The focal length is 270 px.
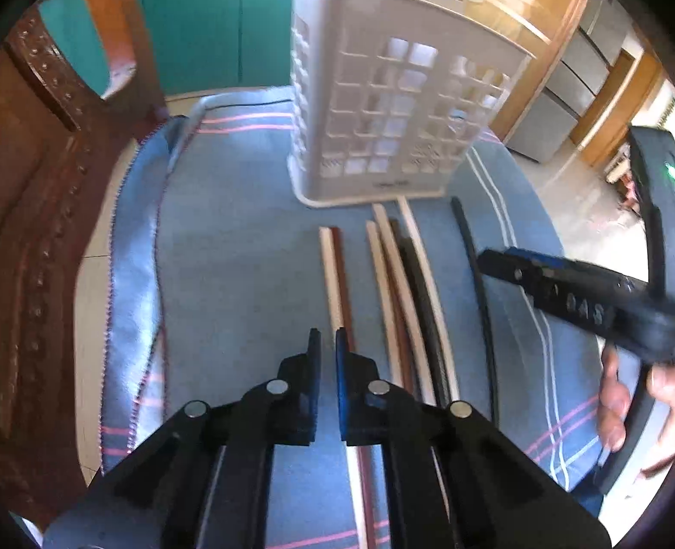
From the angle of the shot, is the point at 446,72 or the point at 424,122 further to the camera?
the point at 424,122

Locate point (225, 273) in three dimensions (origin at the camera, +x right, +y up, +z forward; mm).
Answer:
(-67, 1, 149)

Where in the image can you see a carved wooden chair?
(41,208)

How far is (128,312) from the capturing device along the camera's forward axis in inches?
5.03

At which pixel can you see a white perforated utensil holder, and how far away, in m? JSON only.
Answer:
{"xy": [394, 122], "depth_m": 0.134}

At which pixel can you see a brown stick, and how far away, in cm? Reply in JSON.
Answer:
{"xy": [342, 273], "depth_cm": 16.9}

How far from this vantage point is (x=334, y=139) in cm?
13.8

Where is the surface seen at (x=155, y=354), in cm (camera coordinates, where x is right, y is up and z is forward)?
(-9.9, -4.4, 11.5)

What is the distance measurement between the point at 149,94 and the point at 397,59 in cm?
19.3

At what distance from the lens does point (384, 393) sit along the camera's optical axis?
3.05 inches

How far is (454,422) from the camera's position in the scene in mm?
63

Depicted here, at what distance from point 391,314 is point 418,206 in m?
0.10

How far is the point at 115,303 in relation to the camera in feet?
0.42

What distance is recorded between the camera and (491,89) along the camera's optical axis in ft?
0.37

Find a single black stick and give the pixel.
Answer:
(472, 260)

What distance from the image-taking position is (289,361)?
0.10 m

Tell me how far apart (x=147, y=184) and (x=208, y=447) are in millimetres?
191

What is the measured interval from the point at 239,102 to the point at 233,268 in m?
0.18

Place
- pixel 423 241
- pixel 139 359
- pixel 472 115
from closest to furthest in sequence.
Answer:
pixel 139 359 < pixel 472 115 < pixel 423 241

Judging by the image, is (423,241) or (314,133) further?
(423,241)

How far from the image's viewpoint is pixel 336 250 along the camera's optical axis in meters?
0.17
